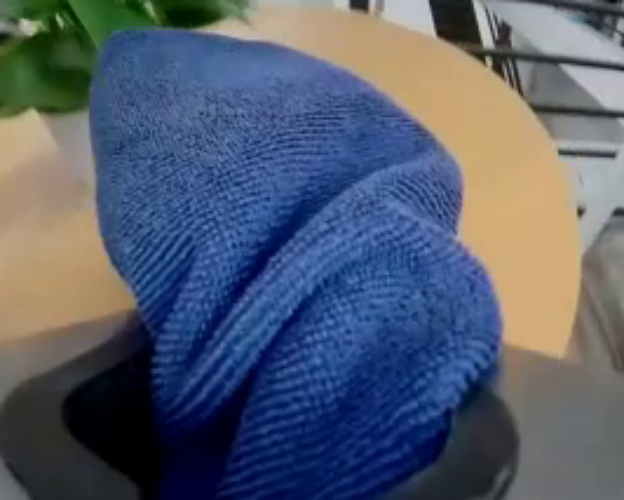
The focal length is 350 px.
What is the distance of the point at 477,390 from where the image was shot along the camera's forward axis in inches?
2.85

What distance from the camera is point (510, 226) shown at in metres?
0.30

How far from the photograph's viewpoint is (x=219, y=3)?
0.16 m

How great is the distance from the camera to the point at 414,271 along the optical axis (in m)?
0.07

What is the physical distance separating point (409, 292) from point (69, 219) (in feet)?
1.03

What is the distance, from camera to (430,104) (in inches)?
16.35

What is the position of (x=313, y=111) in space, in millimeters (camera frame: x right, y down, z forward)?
(1, -33, 81)

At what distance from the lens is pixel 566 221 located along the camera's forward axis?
0.30m

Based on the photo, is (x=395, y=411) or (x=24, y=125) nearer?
(x=395, y=411)

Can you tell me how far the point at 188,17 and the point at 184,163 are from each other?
5.88 inches

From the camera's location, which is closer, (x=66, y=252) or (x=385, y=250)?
(x=385, y=250)

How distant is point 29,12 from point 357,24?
61.2 cm

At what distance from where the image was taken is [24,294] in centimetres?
23.4

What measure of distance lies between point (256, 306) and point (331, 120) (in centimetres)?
4.5

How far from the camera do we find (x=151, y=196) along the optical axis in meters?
0.08

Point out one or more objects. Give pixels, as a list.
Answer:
- cloth (280, 252)

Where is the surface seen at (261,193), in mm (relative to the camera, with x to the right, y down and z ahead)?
(-11, -12, 76)

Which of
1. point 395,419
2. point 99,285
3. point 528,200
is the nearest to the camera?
point 395,419
